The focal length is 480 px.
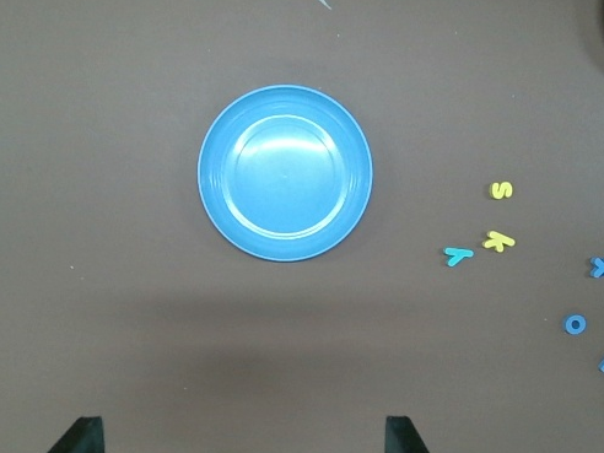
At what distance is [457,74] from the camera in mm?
572

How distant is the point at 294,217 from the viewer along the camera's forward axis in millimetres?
561

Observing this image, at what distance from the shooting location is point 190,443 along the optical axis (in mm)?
580

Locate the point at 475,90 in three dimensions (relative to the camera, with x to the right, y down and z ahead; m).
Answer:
(0.203, -0.159, 0.575)

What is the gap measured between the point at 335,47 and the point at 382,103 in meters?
0.084

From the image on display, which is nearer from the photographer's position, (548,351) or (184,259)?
(184,259)

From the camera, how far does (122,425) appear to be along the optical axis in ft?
1.878

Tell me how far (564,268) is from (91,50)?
621 mm

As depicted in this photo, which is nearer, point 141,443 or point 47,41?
point 47,41

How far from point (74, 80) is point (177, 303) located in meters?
0.287

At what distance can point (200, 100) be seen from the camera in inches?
21.77

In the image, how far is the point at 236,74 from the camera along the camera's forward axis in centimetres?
55.4

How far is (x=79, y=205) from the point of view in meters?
0.551

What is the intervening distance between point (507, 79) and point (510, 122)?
5.0cm

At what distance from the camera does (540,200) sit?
0.590 meters

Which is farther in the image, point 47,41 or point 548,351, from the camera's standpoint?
point 548,351

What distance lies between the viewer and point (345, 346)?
1.919ft

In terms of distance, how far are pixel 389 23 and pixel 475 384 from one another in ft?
1.476

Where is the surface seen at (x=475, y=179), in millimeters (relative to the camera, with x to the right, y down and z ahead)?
(207, -55, 582)

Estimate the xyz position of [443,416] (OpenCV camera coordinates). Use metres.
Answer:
(0.179, 0.241, 0.600)

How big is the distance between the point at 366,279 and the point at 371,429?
0.631 ft
